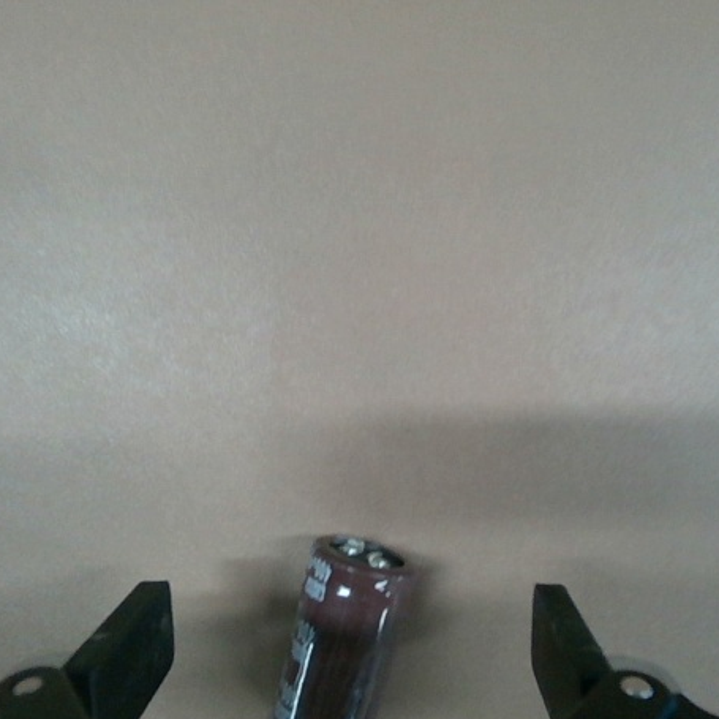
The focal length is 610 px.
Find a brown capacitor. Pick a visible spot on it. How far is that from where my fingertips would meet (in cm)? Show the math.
Where the fingertips would meet: pixel (352, 617), depth: about 16.4 cm
Brown capacitor: pixel (359, 583), depth: about 15.8 cm
Ahead = object depth - fingertip depth = 15.8 - 16.4 = -0.6 cm
Right of the fingertips: about 0.2 cm
Down from the fingertips: about -1.1 cm
Straight-line distance = sqrt(ahead^2 + right^2 + down^2) = sqrt((-0.6)^2 + 0.2^2 + (-1.1)^2) = 1.3 cm
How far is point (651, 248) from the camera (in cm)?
18.7
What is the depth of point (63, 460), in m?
0.179
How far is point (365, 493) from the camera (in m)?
0.183
